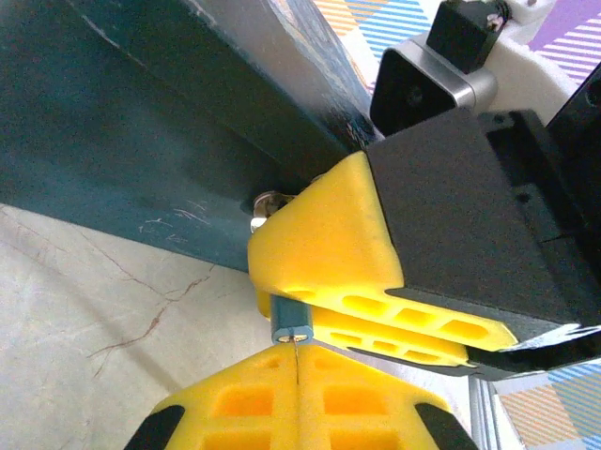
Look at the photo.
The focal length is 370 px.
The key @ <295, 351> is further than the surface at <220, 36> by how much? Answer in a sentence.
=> Behind the surface at <220, 36>, at a greater camera distance, sits the key @ <295, 351>, by 0.9 inches.
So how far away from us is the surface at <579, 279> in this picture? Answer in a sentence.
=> The z-distance from the camera to the surface at <579, 279> is 3.1 inches.
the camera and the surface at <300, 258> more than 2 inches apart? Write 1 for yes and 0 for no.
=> 1
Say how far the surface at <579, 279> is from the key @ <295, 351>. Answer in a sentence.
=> The estimated distance from the key @ <295, 351> to the surface at <579, 279> is 2.5 inches.
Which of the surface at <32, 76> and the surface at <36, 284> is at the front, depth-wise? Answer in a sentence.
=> Of the two, the surface at <32, 76> and the surface at <36, 284>, the one nearest the camera is the surface at <32, 76>.
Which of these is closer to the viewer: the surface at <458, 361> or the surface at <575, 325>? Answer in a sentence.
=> For the surface at <458, 361> versus the surface at <575, 325>, closer to the camera is the surface at <575, 325>.
